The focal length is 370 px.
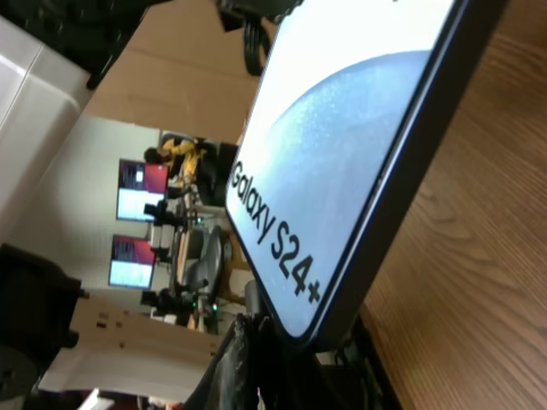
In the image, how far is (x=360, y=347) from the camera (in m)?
0.465

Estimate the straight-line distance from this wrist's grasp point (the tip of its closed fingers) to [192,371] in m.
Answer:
0.272

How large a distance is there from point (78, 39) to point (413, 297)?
388mm

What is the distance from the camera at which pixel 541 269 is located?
281 millimetres

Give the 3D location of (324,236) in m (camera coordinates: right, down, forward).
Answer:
(0.009, 0.006, 0.069)

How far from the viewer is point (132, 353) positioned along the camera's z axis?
301 mm

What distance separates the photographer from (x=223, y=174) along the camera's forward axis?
142.42 inches

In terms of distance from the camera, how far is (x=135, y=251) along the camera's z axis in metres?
3.036

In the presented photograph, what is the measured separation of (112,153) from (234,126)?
3149mm

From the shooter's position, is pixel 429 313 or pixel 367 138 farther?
pixel 429 313

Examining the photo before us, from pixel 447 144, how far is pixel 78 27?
35.0cm

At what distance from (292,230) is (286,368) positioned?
27mm

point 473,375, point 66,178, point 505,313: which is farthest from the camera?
point 66,178

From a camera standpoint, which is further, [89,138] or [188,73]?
[89,138]

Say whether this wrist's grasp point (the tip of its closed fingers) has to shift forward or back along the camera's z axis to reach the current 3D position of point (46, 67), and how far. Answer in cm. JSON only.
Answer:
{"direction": "forward", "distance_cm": 8.9}

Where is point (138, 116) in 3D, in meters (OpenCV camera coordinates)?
(-0.277, -0.181, 0.758)

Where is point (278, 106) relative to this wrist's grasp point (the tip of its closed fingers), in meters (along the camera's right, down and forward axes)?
(0.001, -0.062, 0.007)

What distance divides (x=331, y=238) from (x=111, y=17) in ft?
0.538

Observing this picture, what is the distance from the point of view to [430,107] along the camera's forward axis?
0.056m

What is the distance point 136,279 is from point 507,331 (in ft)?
10.128

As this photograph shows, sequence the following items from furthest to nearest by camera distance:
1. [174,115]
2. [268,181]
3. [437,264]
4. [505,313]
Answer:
[174,115], [437,264], [505,313], [268,181]

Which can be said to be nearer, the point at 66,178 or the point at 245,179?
the point at 245,179

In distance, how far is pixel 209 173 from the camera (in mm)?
3610

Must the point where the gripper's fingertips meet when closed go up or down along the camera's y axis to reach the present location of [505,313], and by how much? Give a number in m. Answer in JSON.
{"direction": "down", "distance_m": 0.057}

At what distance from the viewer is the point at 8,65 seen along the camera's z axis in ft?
0.590

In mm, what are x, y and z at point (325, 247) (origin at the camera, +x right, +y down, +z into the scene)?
(10, 8, 68)

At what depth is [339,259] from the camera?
0.064 meters
